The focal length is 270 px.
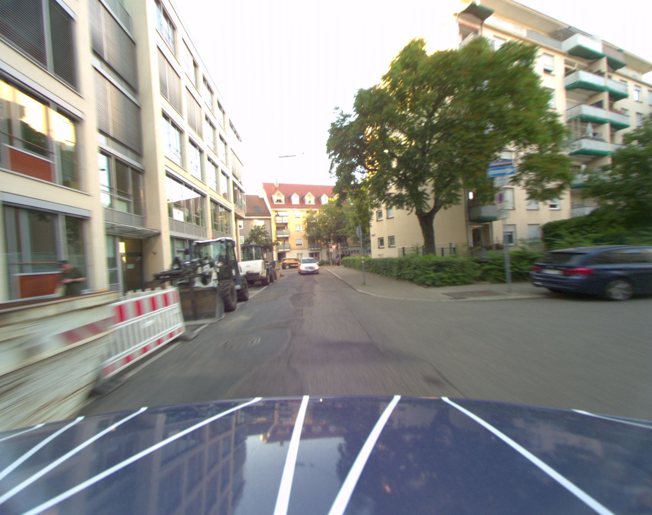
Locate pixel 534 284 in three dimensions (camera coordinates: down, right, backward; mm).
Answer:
(854, 6410, -8865)

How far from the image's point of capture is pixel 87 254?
27.0 feet

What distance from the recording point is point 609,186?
1452 cm

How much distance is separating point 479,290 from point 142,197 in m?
16.2

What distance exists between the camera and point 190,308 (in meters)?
7.25

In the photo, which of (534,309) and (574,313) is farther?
(534,309)

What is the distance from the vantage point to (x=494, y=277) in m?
11.3

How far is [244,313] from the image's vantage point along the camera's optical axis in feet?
27.9

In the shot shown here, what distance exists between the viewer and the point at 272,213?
53218 mm

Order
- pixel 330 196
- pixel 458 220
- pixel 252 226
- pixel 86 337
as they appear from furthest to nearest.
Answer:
pixel 330 196, pixel 252 226, pixel 458 220, pixel 86 337

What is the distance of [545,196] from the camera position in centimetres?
1270

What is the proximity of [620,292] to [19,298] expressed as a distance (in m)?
15.3

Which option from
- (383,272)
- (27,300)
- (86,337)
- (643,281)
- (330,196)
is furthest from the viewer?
(330,196)

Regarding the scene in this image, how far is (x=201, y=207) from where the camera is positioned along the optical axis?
1917cm

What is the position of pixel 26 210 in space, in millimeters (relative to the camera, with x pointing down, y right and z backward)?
(-1200, -7615, -6305)

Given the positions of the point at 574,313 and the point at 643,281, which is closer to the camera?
the point at 574,313

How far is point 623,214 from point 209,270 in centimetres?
2050

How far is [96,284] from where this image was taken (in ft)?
27.4

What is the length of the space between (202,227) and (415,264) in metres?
14.3

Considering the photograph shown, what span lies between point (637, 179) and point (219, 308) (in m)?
19.7

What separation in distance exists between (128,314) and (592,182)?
22841 mm

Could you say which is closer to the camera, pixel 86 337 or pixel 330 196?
pixel 86 337

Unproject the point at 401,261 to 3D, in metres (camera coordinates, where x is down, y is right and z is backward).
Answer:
(0.21, 3.79, -14.09)
